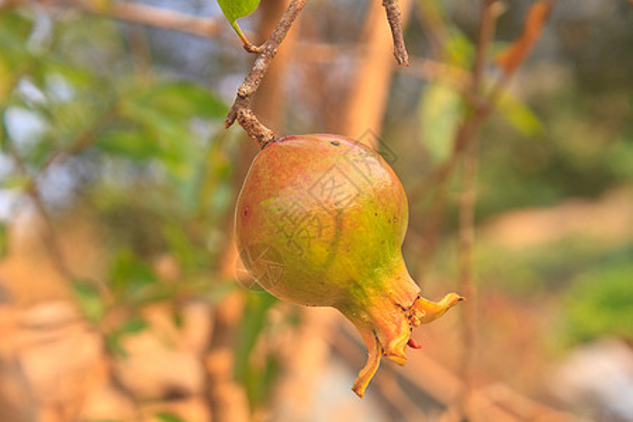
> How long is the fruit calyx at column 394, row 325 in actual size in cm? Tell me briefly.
The estimate for the length of the fruit calyx at column 394, row 325 is 5.1 centimetres.
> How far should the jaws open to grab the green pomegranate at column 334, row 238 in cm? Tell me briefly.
The real-world width of the green pomegranate at column 334, row 238 is close to 6.0 centimetres.
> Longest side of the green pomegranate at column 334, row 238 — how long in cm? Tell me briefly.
Tip to tip, the green pomegranate at column 334, row 238 measures about 9.0 centimetres.
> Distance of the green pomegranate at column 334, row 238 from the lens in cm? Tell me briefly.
The camera sees the green pomegranate at column 334, row 238 at a depth of 30.4 centimetres.
